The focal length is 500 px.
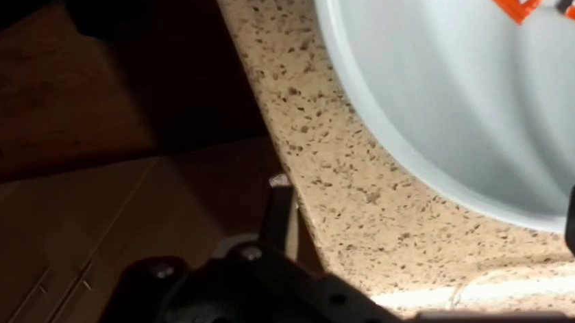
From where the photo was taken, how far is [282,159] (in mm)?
272

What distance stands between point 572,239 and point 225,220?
0.83 m

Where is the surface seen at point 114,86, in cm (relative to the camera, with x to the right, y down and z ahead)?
(-41.4, -18.2, 127.0)

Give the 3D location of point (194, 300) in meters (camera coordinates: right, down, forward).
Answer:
(-0.020, 0.030, 0.112)

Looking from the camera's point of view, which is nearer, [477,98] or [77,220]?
[477,98]

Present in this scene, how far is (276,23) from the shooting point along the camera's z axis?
0.741ft

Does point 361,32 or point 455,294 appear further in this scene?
point 455,294

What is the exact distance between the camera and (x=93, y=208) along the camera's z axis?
1147mm

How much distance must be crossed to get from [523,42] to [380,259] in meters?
0.15

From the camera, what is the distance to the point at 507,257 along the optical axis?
28.2 cm

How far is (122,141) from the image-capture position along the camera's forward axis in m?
1.36

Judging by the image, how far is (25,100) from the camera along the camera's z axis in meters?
1.34

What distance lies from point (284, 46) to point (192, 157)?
39.67 inches

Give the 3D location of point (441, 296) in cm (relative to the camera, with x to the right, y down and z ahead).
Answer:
(9.7, 8.6, 31.0)

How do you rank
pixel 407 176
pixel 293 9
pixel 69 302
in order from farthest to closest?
pixel 69 302 > pixel 407 176 > pixel 293 9

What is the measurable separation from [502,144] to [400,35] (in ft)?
0.18

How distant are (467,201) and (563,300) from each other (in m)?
0.18

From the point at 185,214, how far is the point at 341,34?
90.5cm

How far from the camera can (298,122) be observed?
0.25m

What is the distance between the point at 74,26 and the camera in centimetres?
120.0

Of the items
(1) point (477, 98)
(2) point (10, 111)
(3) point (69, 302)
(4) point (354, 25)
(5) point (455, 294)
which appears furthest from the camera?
(2) point (10, 111)

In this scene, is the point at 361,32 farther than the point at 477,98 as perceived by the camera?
No

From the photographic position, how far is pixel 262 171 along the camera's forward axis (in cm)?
106.0
